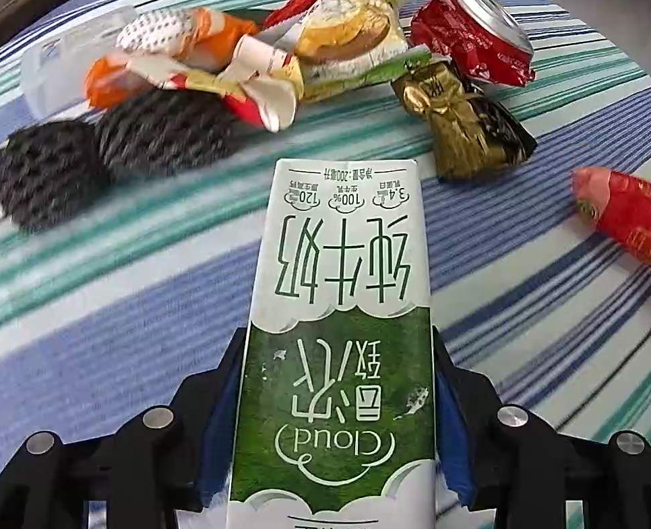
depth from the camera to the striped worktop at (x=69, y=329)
Estimated at 145 mm.
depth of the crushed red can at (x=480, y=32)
Estimated at 191 mm.
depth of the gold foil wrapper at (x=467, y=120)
Estimated at 187 mm.
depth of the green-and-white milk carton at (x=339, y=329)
Estimated at 105 mm.
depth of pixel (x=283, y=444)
Estimated at 91 mm.
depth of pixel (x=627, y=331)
Estimated at 153 mm.
